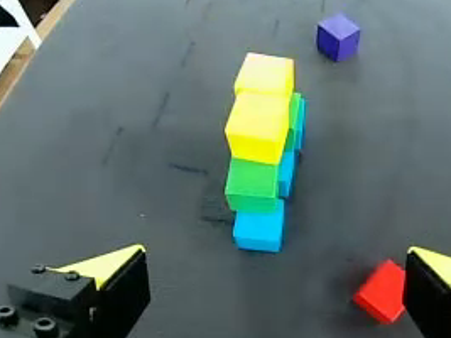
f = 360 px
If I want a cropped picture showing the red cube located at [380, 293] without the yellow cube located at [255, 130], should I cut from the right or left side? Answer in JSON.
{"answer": "left"}

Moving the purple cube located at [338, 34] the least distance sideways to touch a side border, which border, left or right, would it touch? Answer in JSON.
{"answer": "right"}

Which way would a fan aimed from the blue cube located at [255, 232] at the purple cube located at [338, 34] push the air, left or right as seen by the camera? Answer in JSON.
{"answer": "right"}

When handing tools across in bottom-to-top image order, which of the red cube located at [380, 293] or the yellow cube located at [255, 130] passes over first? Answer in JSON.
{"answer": "the red cube"}

